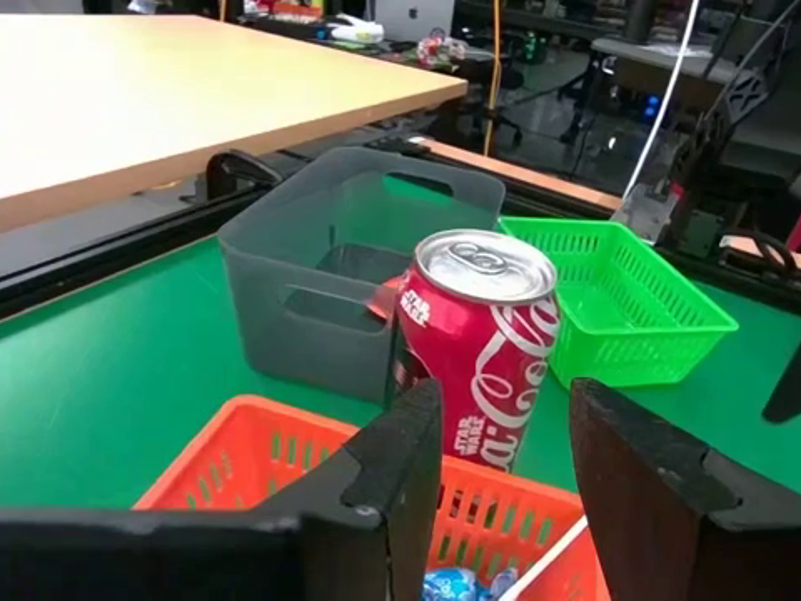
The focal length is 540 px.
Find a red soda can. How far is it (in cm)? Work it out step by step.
Location: (476, 341)
Edge pixels: (398, 321), (547, 365)
Size in pixels = √((547 - 398)² + (365 - 321)²) = 155 px
True size ≈ 5.8 cm
Depth = focal length × true size / size in pixels = 540 × 5.8 / 155 = 20.2 cm
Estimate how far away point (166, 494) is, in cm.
17.8
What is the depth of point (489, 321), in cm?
18.6
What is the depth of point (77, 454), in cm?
24.8
